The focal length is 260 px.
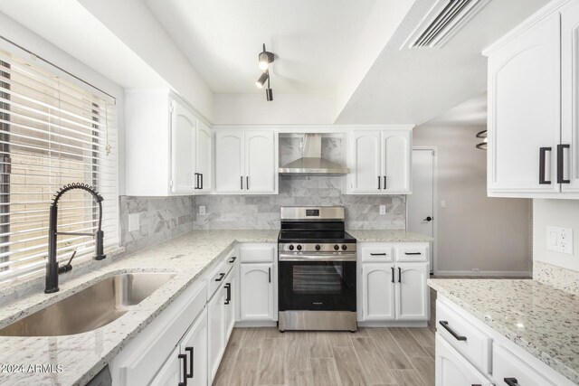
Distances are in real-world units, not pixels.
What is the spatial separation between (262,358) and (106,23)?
2.40 meters

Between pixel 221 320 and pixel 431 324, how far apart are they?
7.01ft

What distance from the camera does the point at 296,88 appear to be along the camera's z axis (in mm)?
2709

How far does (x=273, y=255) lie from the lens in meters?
2.58

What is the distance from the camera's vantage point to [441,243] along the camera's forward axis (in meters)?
4.18

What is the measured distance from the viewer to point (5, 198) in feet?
3.73

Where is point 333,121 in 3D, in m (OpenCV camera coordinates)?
(0.48, -0.78, 2.86)

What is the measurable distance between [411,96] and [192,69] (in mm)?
1822

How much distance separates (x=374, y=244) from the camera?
2598mm

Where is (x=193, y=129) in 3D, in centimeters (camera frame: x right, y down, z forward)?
(-86, -56, 232)

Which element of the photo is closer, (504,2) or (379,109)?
(504,2)

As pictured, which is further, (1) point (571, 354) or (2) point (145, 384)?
(2) point (145, 384)

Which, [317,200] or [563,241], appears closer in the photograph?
[563,241]

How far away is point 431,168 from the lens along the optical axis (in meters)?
4.19

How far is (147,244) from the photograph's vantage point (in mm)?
2119

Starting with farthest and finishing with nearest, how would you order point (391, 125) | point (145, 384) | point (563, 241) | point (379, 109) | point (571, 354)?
point (391, 125)
point (379, 109)
point (563, 241)
point (145, 384)
point (571, 354)

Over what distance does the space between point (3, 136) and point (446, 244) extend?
4.96 meters

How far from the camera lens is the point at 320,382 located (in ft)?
6.14

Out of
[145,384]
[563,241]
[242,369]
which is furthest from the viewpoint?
[242,369]

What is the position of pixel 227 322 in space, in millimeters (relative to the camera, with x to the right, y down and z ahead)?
(-527, 1100, 2217)

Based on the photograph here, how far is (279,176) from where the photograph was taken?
120 inches

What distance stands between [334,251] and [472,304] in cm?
148

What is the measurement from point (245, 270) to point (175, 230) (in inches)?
32.5
